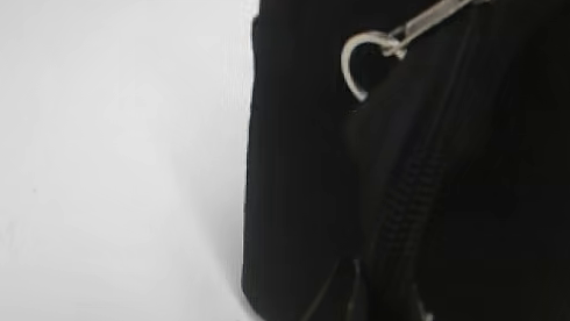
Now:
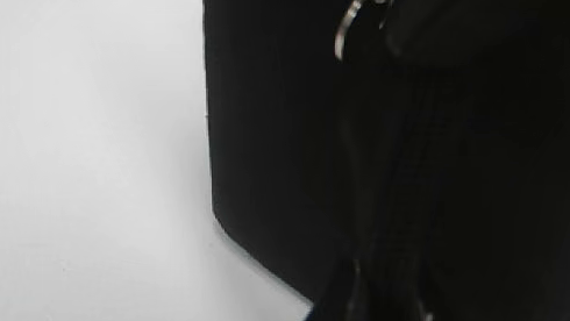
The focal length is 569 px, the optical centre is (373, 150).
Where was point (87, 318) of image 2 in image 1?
out of view
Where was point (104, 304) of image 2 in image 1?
out of view
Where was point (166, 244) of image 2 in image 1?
out of view
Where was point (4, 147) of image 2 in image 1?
[54, 224]
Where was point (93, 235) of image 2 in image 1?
[133, 310]
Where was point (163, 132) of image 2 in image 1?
[199, 212]
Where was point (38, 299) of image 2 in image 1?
out of view
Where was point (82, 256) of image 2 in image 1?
out of view
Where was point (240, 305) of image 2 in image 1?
out of view
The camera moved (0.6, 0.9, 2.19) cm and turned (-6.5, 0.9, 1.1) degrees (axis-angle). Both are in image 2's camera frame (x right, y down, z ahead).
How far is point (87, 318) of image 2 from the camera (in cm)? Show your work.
In image 1: out of view, so can't triangulate
Estimated depth ≈ 21.4 cm
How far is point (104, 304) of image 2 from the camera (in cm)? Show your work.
In image 1: out of view, so can't triangulate
Estimated depth ≈ 21.9 cm
